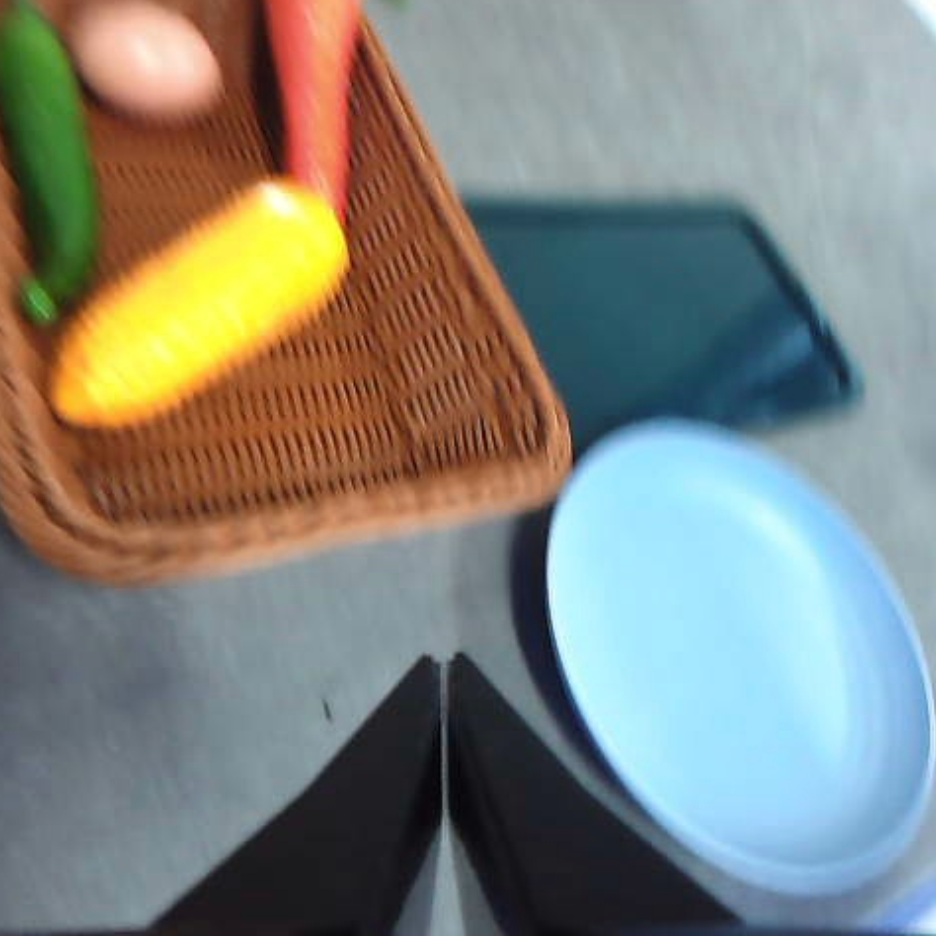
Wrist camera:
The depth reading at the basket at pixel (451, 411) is 36.7cm.
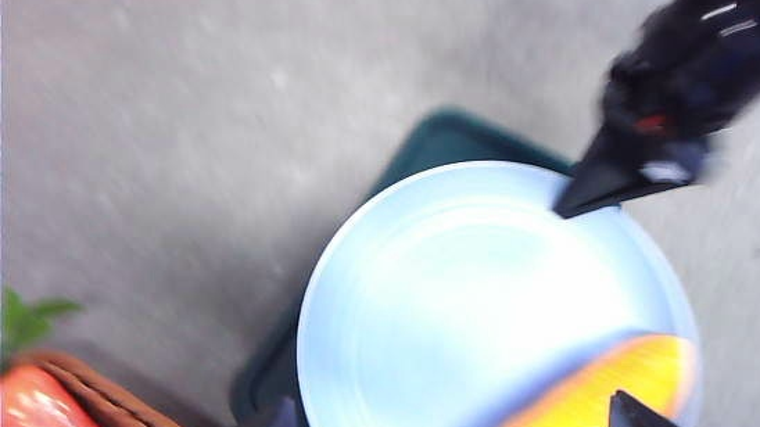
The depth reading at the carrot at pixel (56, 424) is 32.8cm.
